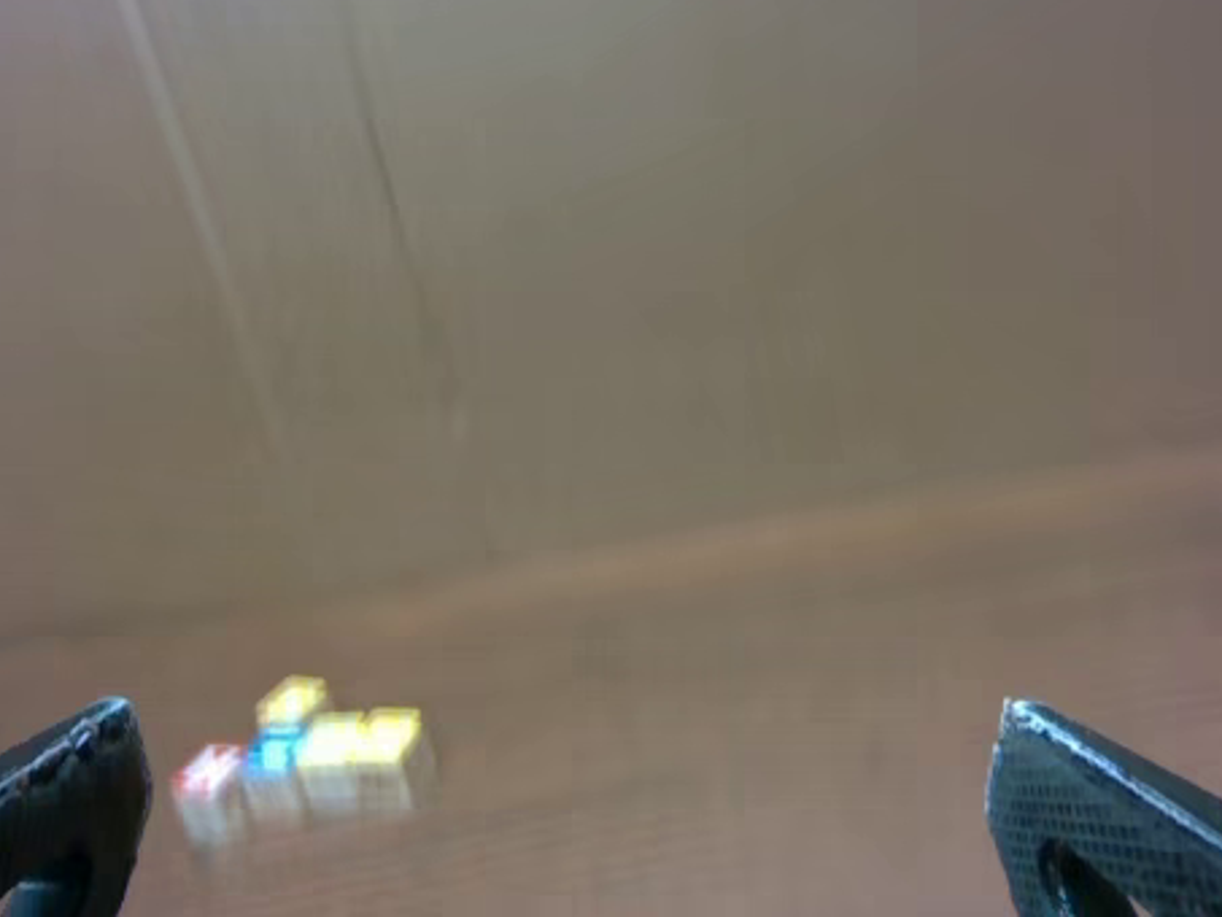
Could you tell me the width of the whitish block at (x=203, y=786)?
A) 0.034 m B) 0.051 m C) 0.023 m D) 0.015 m
A
The length of the whitish block at (x=203, y=786) is what?
A) 0.090 m B) 0.048 m
B
How much distance separates the camera from the whitish block at (x=203, y=786)?
A) 0.918 m B) 1.932 m C) 0.437 m D) 4.064 m
C
